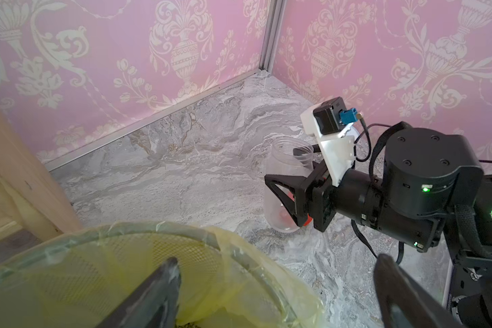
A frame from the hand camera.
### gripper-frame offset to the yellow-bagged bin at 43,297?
Left 14.8 cm, then down 6.1 cm, then forward 2.3 cm.

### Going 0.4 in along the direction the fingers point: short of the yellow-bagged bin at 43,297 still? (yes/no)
Yes.

